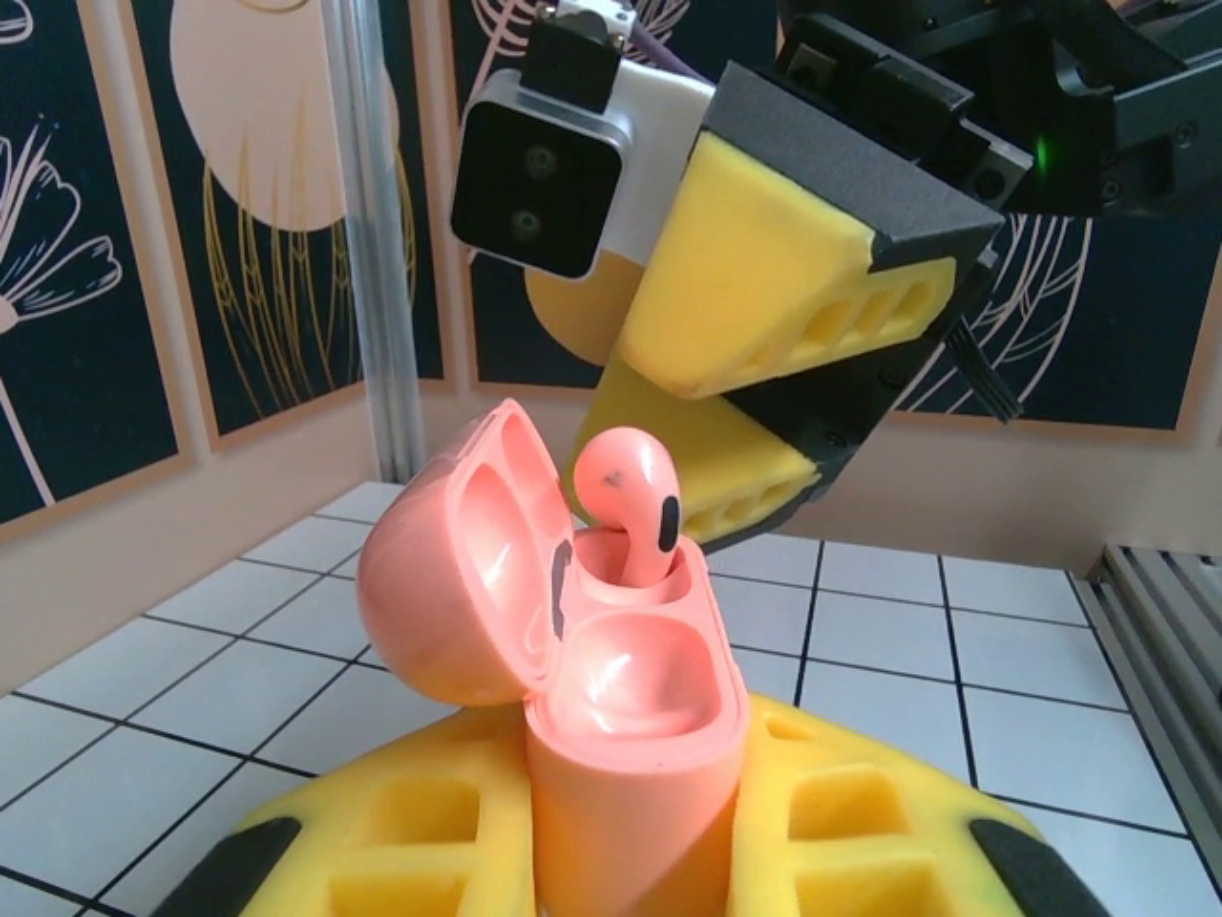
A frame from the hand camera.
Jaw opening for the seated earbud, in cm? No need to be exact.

1

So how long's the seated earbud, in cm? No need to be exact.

2

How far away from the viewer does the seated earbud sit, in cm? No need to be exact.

10

